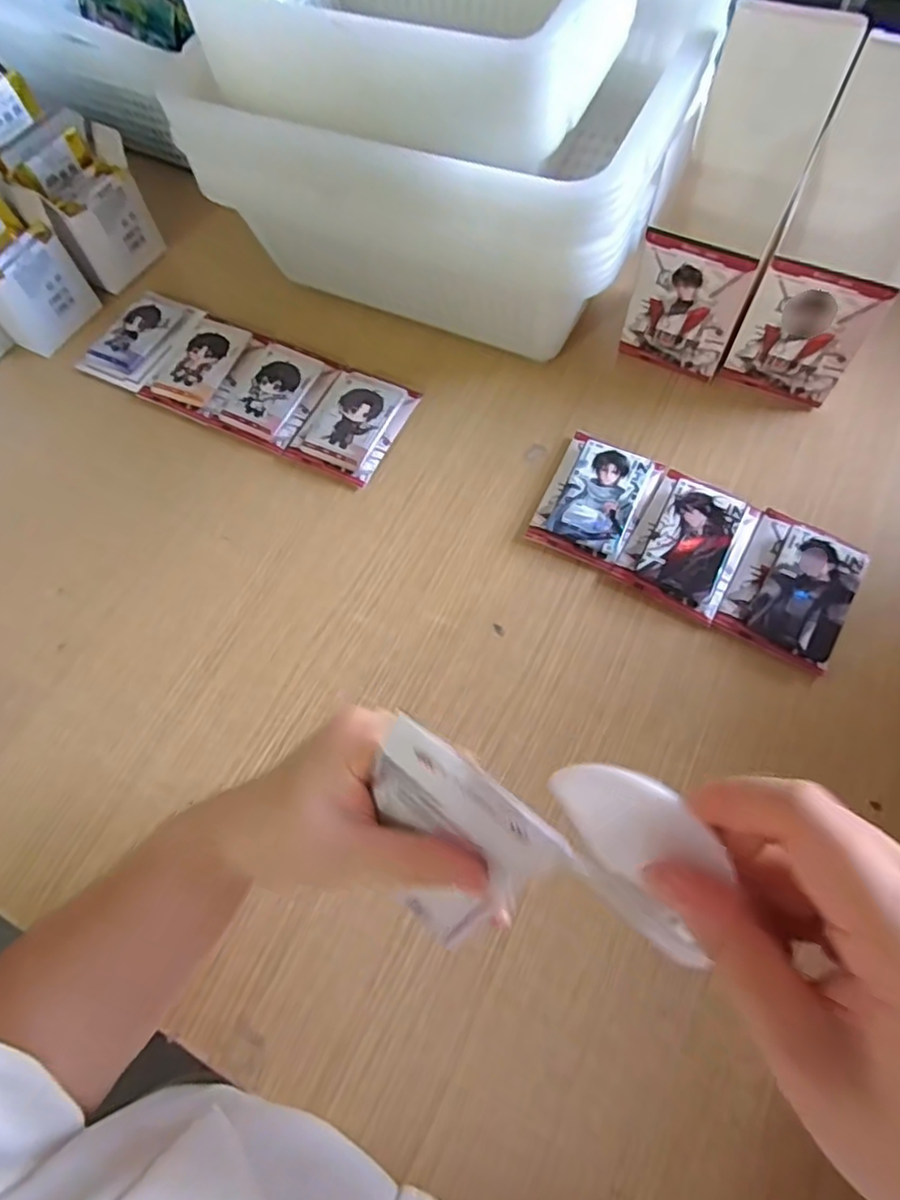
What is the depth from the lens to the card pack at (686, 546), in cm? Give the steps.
Edges: (714, 487), (658, 601)
True span parallel to the image plane: about 8.8 cm
Span in the image = sqrt((714 - 658)^2 + (601 - 487)^2) = 127 px
Focal length: about 630 px
Depth = focal length * true span / span in the image = 630 * 8.8 / 127 = 43.7 cm
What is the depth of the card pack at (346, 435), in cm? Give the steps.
Edges: (383, 381), (327, 470)
True span parallel to the image plane: about 8.4 cm
Span in the image = sqrt((383 - 327)^2 + (470 - 381)^2) = 105 px
Depth = focal length * true span / span in the image = 630 * 8.4 / 105 = 50.4 cm
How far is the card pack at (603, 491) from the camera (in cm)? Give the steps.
Edges: (624, 450), (570, 555)
True span parallel to the image plane: about 8.6 cm
Span in the image = sqrt((624 - 570)^2 + (555 - 450)^2) = 118 px
Depth = focal length * true span / span in the image = 630 * 8.6 / 118 = 45.9 cm
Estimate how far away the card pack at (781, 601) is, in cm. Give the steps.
Edges: (818, 529), (765, 649)
True span parallel to the image plane: about 8.8 cm
Span in the image = sqrt((818 - 765)^2 + (649 - 529)^2) = 131 px
Depth = focal length * true span / span in the image = 630 * 8.8 / 131 = 42.3 cm
